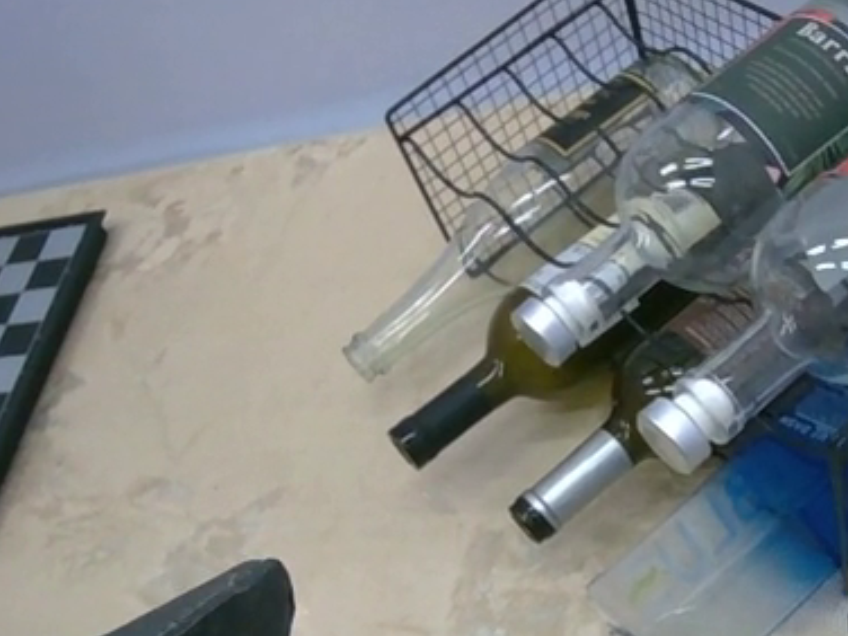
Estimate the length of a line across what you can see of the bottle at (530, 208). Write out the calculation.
Physical size ≈ 32.0 cm
Opposite edges: (347, 357), (703, 68)
Apparent size = sqrt((703 - 347)^2 + (357 - 68)^2) = 459 px
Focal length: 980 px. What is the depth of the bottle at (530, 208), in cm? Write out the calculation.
Distance = focal length * physical size / apparent size = 980 * 32.0 / 459 = 68.3 cm
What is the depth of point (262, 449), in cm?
68.4
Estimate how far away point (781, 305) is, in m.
0.42
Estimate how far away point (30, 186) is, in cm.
95.2
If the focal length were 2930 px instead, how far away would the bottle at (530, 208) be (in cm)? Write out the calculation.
Distance = focal length * physical size / apparent size = 2930 * 32.0 / 459 = 204.3 cm
